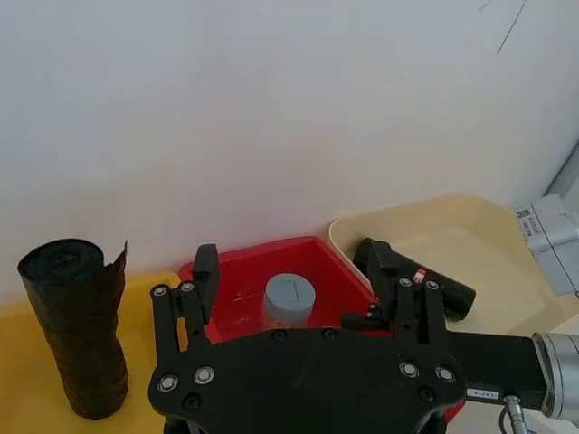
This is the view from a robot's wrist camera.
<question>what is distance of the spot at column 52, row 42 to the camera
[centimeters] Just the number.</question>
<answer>22.9</answer>
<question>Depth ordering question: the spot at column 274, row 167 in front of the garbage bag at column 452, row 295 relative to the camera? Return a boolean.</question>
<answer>True</answer>
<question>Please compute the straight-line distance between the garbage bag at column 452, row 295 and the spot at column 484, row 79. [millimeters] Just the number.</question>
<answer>288</answer>
